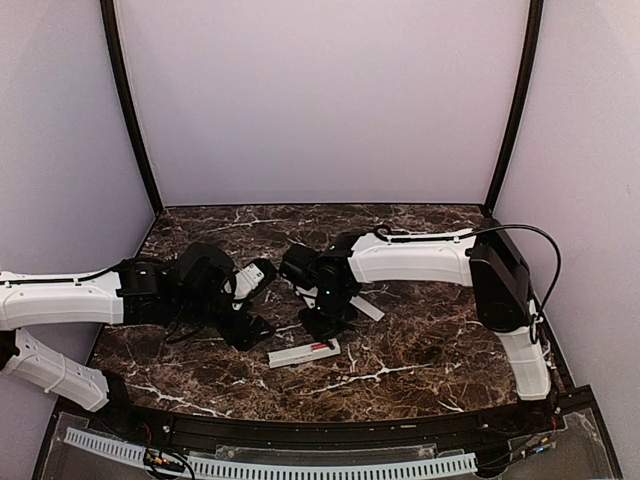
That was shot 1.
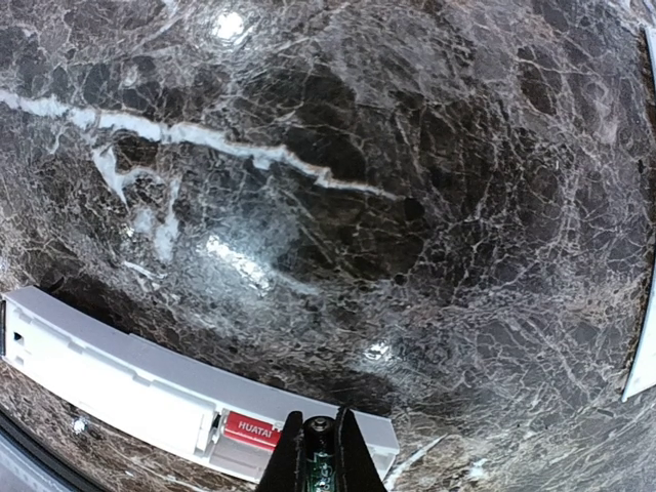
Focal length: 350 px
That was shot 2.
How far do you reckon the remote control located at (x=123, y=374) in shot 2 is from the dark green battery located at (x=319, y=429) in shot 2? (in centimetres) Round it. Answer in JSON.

{"result_cm": 6}

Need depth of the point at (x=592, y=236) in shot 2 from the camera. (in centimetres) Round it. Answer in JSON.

{"result_cm": 9}

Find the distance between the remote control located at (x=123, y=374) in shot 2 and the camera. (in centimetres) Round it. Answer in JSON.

{"result_cm": 10}

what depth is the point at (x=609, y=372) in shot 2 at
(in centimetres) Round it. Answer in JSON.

{"result_cm": 10}

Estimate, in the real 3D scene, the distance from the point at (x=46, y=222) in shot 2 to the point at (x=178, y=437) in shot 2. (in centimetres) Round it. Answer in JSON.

{"result_cm": 9}

